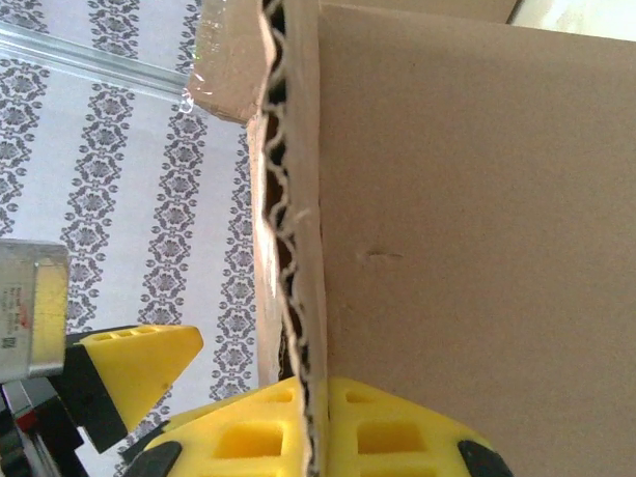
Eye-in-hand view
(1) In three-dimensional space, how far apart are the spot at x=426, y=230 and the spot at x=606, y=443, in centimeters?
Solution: Around 10 cm, point to point.
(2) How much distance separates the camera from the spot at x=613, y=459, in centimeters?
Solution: Approximately 14 cm.
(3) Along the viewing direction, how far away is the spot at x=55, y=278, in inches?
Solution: The spot at x=55, y=278 sits about 6 in away.
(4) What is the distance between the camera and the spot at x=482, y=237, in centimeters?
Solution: Looks like 12 cm.
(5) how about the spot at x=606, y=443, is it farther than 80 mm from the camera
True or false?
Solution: True
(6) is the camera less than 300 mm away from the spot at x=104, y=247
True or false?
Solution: False
